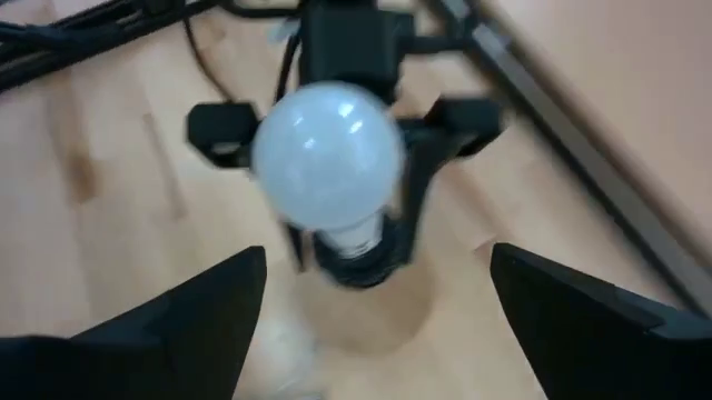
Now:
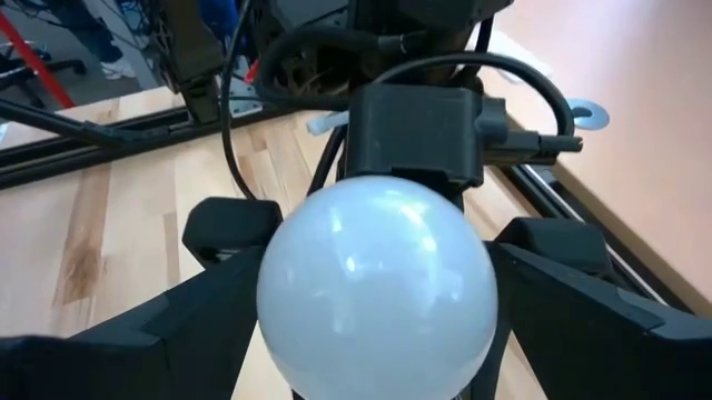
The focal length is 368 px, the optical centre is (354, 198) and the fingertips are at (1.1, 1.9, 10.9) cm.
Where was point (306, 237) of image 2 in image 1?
[280, 132]
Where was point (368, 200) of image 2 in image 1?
[318, 103]
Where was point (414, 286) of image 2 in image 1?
[347, 155]
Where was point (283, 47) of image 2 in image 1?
out of view
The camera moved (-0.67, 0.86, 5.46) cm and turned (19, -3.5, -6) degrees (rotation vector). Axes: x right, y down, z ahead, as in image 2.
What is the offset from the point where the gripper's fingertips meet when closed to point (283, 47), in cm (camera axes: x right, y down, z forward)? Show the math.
Same point in image 1: out of view, so can't triangulate
Depth by eye ≈ 21.4 cm
Right of the camera = (x - centre x) · depth / focal length = (283 - 354) · 21.4 / 368 = -4.1 cm
Down from the camera = (y - centre y) · depth / focal length = (47 - 198) · 21.4 / 368 = -8.8 cm
Offset = (right, down, depth) - fingertips = (-4.1, -8.8, 21.4) - (1.1, 1.9, 10.9) = (-5.2, -10.7, 10.5) cm
Between the fingers? no
